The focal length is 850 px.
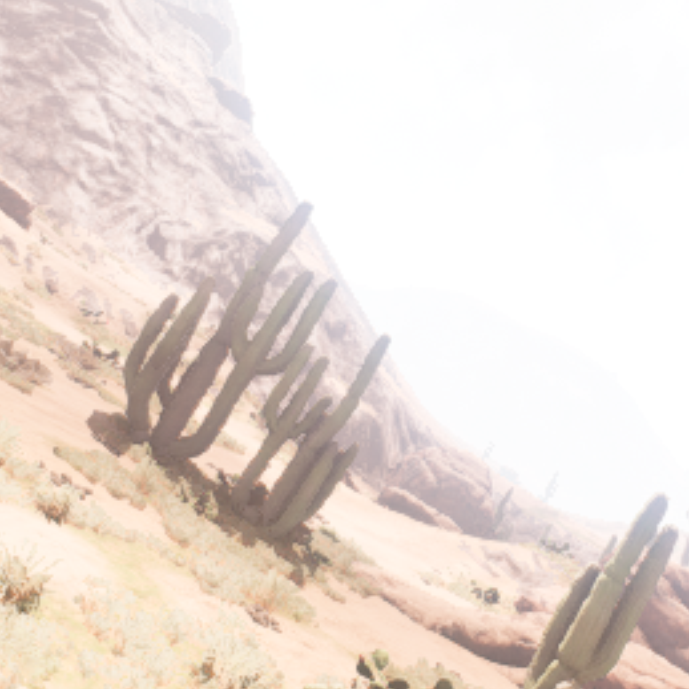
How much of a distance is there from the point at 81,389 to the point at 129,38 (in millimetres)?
43932

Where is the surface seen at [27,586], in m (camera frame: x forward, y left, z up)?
(6.77, 2.25, -1.69)

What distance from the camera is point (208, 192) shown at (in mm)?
52278

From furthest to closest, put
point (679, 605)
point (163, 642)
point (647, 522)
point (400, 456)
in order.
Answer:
point (400, 456) → point (679, 605) → point (647, 522) → point (163, 642)

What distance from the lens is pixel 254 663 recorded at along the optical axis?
7.32 m

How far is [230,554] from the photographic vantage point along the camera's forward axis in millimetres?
11484

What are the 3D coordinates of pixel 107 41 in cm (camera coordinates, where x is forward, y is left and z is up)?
(5299, 1466, 1926)

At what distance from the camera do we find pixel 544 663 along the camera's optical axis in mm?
10855

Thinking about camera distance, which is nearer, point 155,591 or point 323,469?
point 155,591

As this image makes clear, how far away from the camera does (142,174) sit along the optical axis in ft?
159

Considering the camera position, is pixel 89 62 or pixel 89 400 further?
pixel 89 62

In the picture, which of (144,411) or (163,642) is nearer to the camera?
(163,642)

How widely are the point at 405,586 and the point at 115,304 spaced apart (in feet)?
58.3

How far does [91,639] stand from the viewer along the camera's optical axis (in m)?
6.92

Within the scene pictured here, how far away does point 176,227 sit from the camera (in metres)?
47.7

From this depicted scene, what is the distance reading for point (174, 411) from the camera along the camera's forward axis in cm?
1703

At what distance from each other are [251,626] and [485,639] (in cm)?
800

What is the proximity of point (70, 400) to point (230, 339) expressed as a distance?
3.10 meters

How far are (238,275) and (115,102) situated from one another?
12741mm

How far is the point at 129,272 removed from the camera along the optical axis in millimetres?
42506

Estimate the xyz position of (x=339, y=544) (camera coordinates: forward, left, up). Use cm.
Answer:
(1942, 0, -418)

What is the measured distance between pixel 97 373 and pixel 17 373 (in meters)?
7.09

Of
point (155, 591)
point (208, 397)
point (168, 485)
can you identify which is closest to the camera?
point (155, 591)
